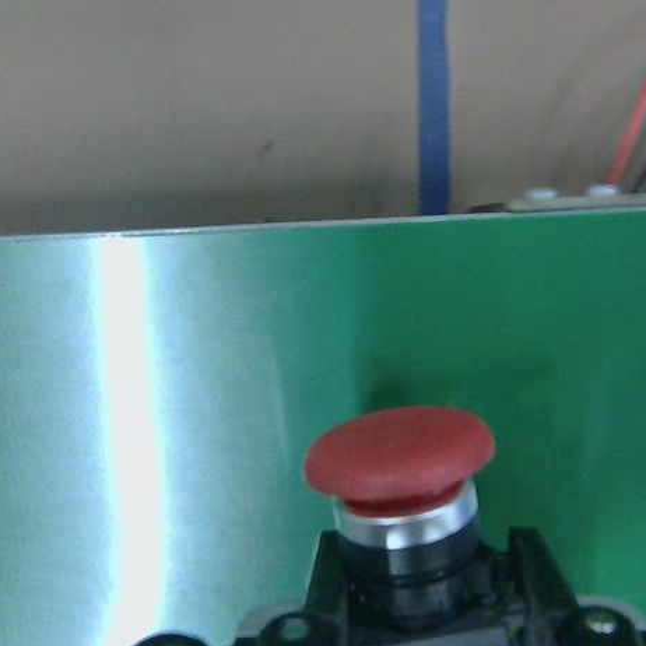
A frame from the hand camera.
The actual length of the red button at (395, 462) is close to 40 millimetres.
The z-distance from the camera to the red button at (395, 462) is 133 millimetres.
